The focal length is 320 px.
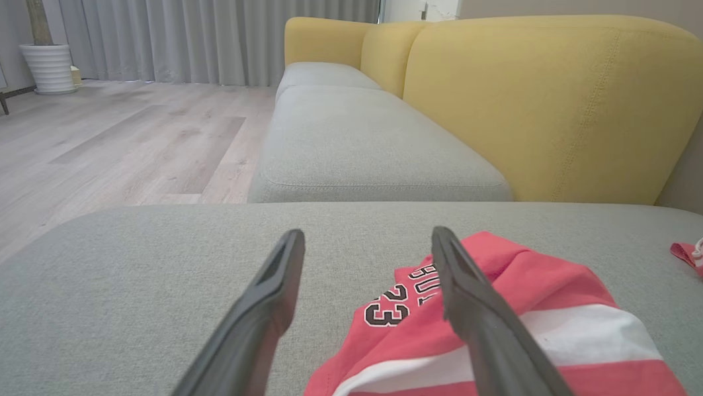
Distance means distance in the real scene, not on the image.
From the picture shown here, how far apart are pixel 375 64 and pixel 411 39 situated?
0.578m

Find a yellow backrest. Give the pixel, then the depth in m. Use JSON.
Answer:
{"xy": [558, 104], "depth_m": 0.629}

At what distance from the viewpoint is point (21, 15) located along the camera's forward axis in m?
2.456

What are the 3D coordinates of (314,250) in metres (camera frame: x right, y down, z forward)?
(-0.040, 0.057, 0.348)

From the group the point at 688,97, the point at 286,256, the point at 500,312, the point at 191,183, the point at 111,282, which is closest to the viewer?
the point at 500,312

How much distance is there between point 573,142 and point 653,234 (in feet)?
0.811

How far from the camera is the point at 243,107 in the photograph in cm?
266.2

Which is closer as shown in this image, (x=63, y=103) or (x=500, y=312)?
(x=500, y=312)

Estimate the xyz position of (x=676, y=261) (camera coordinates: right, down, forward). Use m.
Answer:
(0.401, 0.077, 0.363)

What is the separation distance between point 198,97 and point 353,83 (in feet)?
5.681

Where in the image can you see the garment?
(537,328)

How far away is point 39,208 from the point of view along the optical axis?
109.6 cm

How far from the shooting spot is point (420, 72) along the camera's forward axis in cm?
137.5

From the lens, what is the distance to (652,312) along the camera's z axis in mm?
280

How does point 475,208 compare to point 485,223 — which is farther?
point 475,208

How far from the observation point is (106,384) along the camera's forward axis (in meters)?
0.210

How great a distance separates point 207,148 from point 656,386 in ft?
6.149

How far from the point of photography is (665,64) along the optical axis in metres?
0.542

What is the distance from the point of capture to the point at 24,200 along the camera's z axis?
1142 mm
